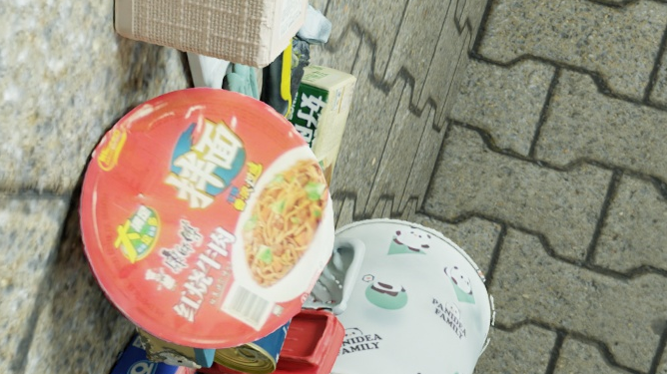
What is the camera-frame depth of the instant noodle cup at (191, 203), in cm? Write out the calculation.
Opposite edges: (205, 88), (207, 349)
Real size across the line of sight ≈ 19.8 cm
Size in the image = √((207 - 205)² + (349 - 88)²) = 261 px
Focal length ≈ 920 px
Depth = focal length × real size / size in the image = 920 × 19.8 / 261 = 69.8 cm
